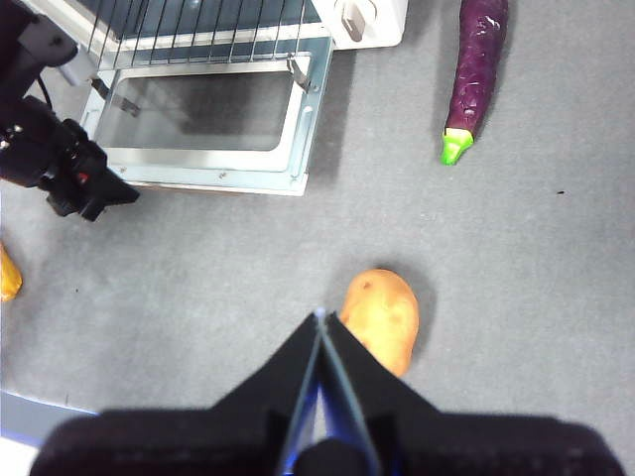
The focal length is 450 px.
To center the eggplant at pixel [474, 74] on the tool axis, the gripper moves 130 mm right and 63 mm up.
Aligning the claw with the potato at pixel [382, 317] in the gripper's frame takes 44 mm right and 111 mm down.
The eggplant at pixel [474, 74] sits 331 mm from the gripper's fingertips.
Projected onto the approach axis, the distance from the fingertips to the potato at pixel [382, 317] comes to 183 mm.
